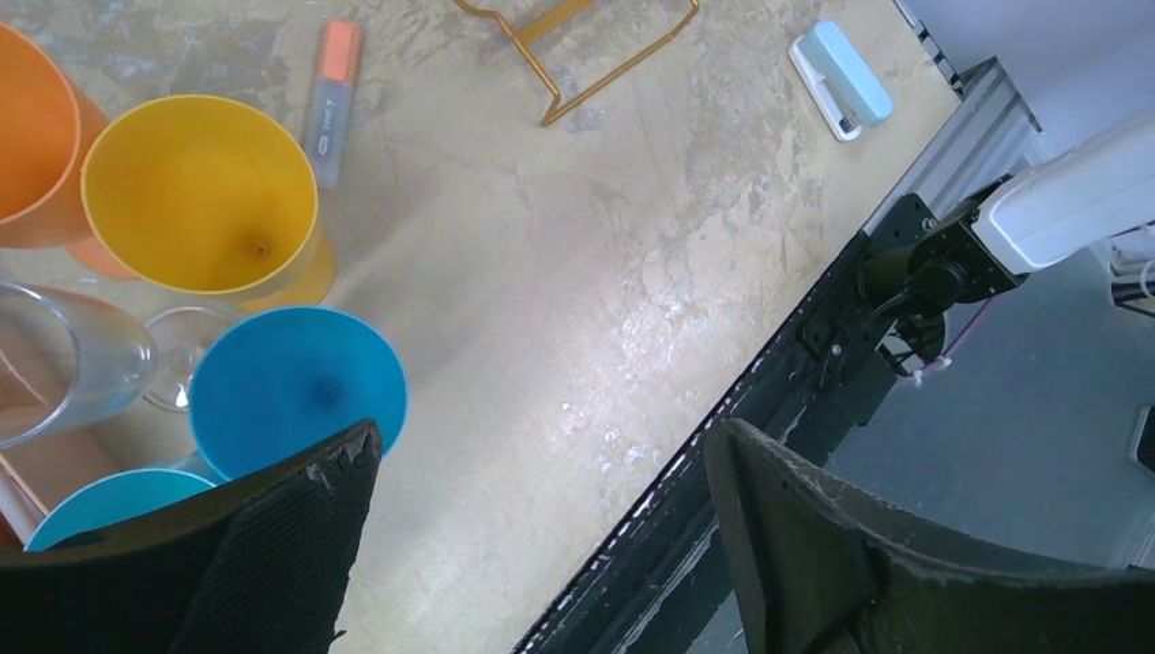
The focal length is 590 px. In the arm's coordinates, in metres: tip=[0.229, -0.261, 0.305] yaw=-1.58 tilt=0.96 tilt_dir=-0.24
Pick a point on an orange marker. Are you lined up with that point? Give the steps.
Orange marker: pixel (338, 57)
Going straight down, the gripper lands at: (447, 402)
Offset right in the image ≈ -0.082 m
Offset up in the image ≈ 0.234 m
Image right, in the arm's axes = (cos(yaw), sin(yaw)) = (cos(-1.58), sin(-1.58)) = (-0.009, -1.000)
Image up, in the arm's axes = (-sin(yaw), cos(yaw)) = (1.000, -0.009)
Move = offset right × image right + offset up × image up = -0.082 × (-0.009, -1.000) + 0.234 × (1.000, -0.009) = (0.235, 0.080) m
Goal = tip + move = (0.229, -0.261) + (0.235, 0.080) = (0.464, -0.181) m
Length of the move = √(0.235² + 0.080²) = 0.248 m
Lined up (within 0.02 m)? 0.248 ≥ 0.02, so no
